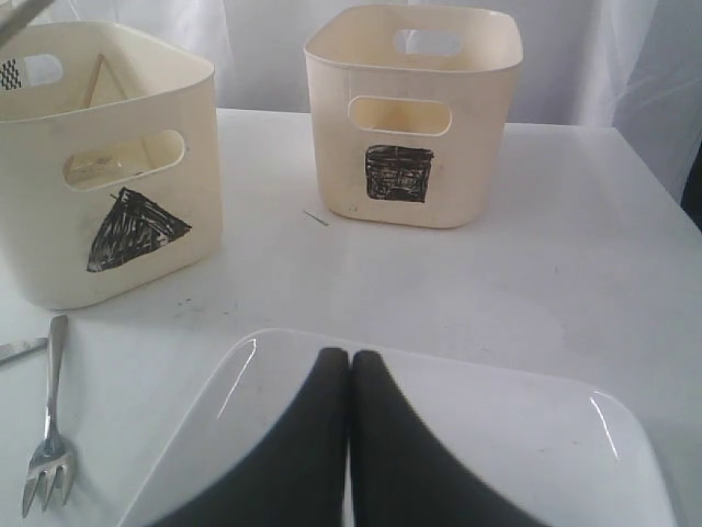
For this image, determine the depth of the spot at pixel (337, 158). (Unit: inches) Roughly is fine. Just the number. 20
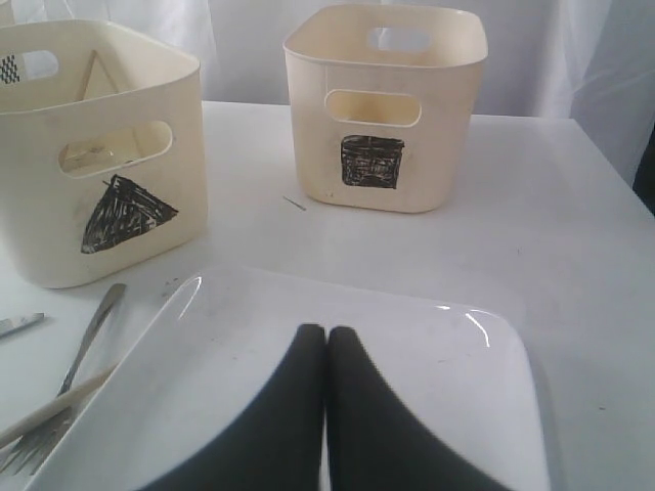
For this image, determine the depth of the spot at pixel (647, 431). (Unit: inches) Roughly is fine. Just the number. 13
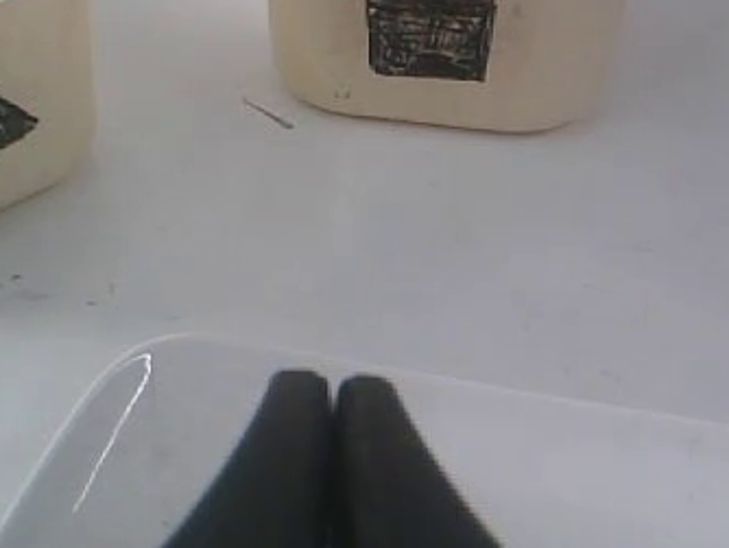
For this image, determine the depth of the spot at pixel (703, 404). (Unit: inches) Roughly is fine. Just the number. 15
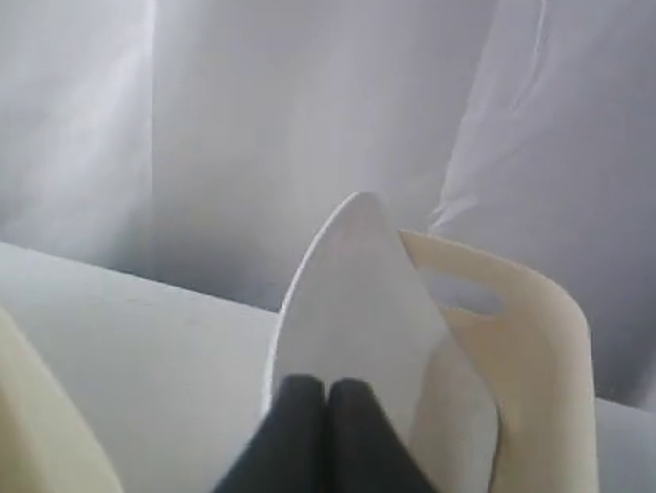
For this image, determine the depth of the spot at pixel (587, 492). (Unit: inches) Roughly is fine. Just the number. 17
